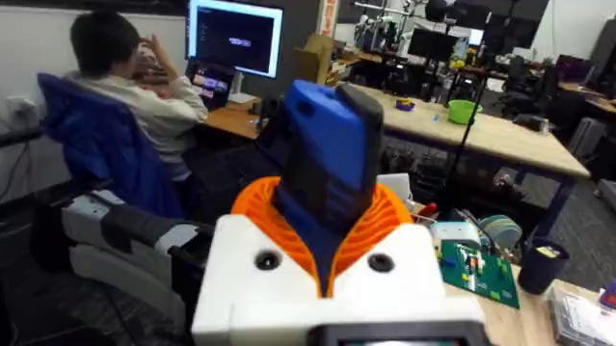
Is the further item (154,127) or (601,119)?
(601,119)

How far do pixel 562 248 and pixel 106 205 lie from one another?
0.887 metres

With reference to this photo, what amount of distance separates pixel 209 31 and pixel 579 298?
1.997 meters

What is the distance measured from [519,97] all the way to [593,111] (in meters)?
0.962

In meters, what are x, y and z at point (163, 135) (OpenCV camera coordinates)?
(-0.623, -0.163, 1.523)

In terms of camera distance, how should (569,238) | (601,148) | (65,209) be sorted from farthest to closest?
(601,148) → (569,238) → (65,209)

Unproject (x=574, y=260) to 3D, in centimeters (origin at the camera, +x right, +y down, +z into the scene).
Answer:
(186.7, 61.6, 246.1)

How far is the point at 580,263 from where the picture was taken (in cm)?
243.5

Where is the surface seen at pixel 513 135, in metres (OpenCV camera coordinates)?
(1.403, -0.258, 2.391)

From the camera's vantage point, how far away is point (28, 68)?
1.911 meters

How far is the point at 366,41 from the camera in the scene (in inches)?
186.11

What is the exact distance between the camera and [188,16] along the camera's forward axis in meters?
2.008

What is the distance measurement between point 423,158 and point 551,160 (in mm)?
1215

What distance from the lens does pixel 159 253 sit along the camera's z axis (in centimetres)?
42.4

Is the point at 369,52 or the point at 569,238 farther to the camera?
the point at 369,52

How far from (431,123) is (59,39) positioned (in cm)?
231.7

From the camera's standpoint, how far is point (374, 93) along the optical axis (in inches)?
114.11

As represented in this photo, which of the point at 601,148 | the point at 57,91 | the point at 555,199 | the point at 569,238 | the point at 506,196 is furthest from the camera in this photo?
the point at 601,148

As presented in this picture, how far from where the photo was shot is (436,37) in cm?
479.0

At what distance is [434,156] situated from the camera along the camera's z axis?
3276 millimetres

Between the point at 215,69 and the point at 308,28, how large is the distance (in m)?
1.171

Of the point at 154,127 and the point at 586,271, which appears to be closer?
the point at 154,127

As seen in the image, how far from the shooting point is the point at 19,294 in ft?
5.294
